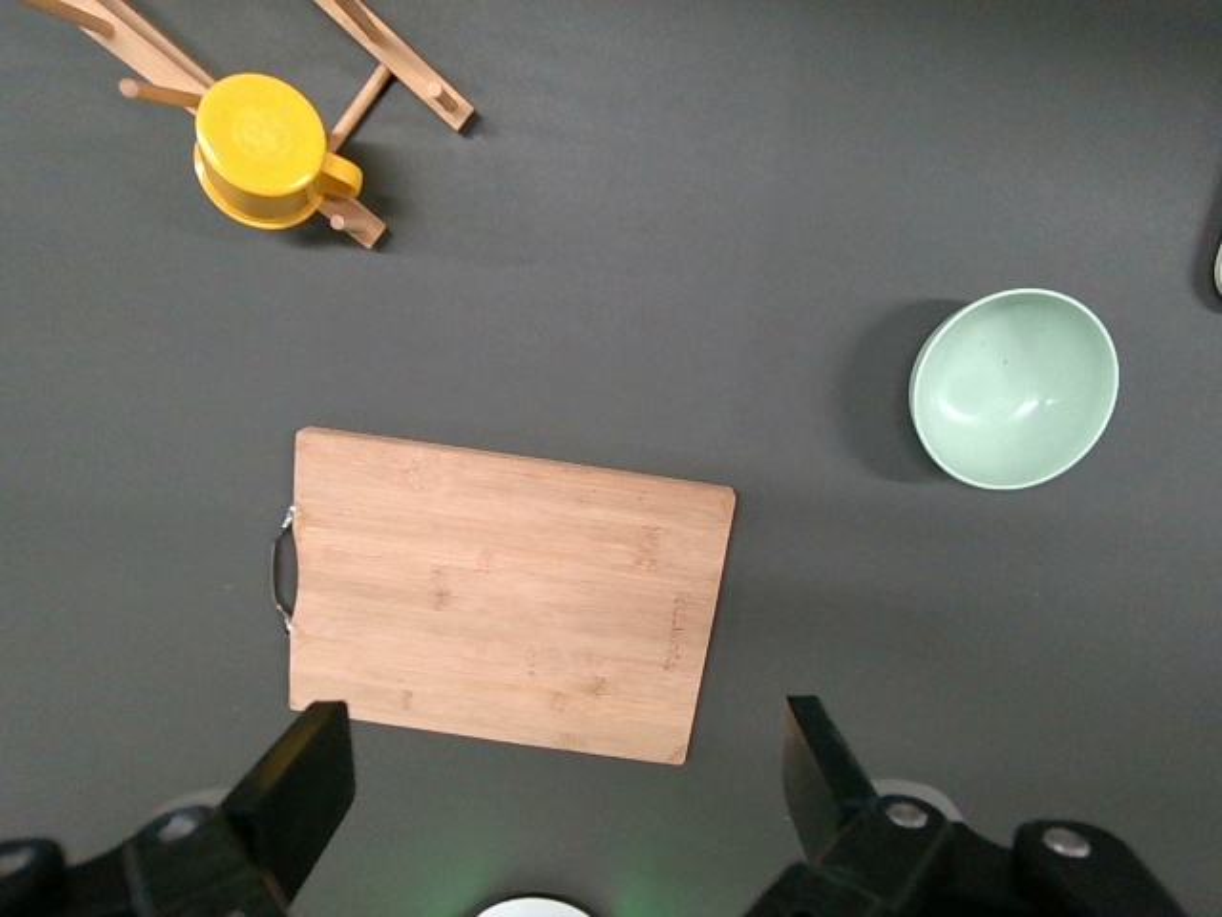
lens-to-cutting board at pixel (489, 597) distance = 572 millimetres
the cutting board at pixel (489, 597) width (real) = 323 millimetres
